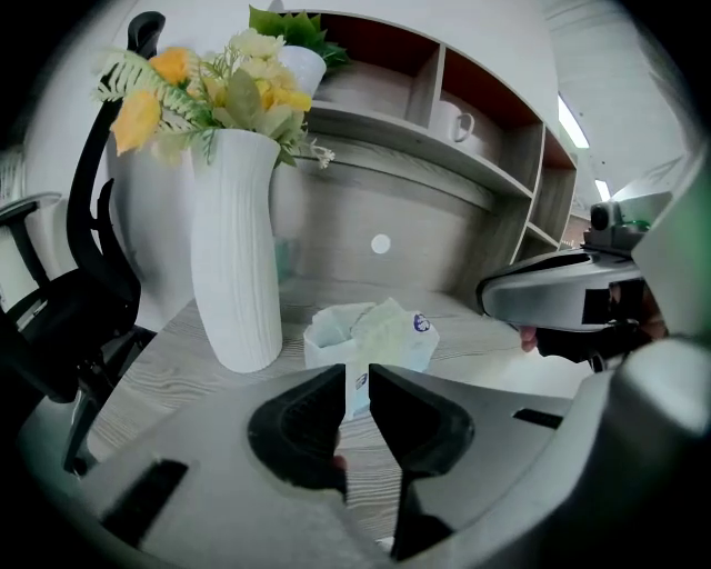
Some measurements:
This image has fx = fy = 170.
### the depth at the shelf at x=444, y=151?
23.3 cm

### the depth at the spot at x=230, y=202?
10.1 cm

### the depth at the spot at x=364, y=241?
40.3 cm

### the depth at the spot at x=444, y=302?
43.1 cm

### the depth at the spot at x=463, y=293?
47.3 cm

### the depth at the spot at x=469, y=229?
41.3 cm

